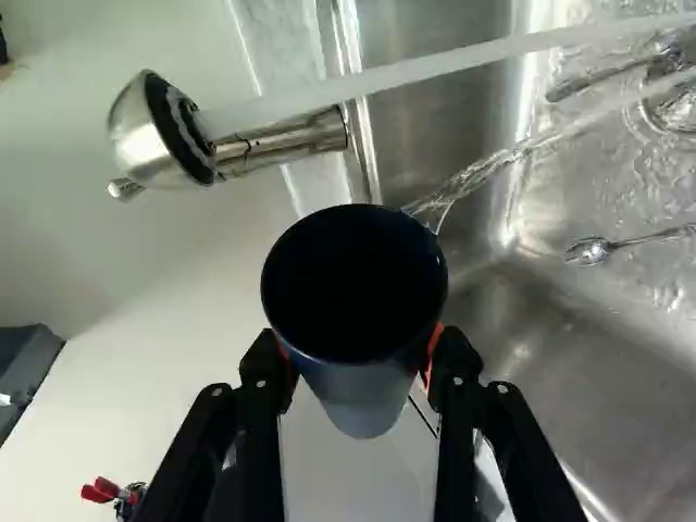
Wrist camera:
What distance is the surface at (323, 445) from the camera at (inches)?
18.9 inches
At what distance from the camera does the surface at (566, 269) appear (inches)?
14.1 inches
Which of the surface at (73, 58) and the surface at (177, 310) is at the greater distance from the camera?
the surface at (177, 310)
What's the z-distance of the surface at (238, 224) from the camera (inches)?
17.5 inches
So how far away from us is the surface at (550, 255) in this picture (inches)?
14.6 inches
Find the real distance, not the image one, between the surface at (177, 310) and the surface at (550, 255). I need it in inches.
24.4 inches
